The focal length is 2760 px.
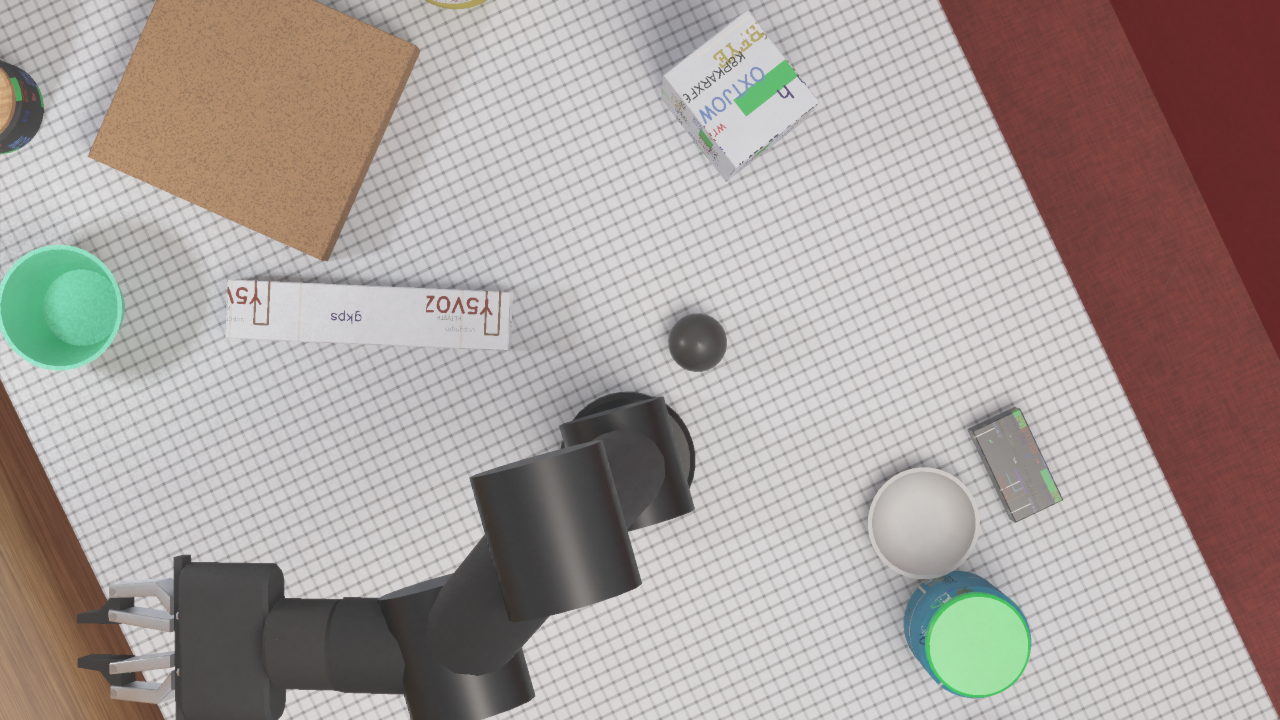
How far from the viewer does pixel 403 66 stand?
6.471 ft

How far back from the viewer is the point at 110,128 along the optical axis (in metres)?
1.973

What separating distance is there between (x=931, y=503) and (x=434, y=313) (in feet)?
1.272

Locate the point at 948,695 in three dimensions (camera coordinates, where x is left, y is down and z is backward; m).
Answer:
(-0.226, 0.246, -2.024)

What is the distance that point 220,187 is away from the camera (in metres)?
1.974

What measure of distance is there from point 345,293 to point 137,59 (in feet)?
0.731

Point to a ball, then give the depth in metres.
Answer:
(697,342), 1.976 metres

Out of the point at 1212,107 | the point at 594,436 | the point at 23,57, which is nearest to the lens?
the point at 594,436

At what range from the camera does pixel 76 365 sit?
6.354ft

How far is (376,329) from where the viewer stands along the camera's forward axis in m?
1.984

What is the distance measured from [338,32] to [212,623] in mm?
504

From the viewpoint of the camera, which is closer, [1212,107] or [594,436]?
[594,436]

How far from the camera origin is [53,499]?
215.1 centimetres

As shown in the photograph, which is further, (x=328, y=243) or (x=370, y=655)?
(x=328, y=243)

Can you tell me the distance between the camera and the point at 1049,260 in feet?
6.621

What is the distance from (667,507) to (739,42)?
32.0 centimetres

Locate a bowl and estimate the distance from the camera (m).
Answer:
(923, 523), 2.018 m

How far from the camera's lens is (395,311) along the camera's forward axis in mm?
1984

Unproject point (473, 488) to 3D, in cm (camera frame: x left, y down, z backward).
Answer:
(9.0, 7.0, -149.6)
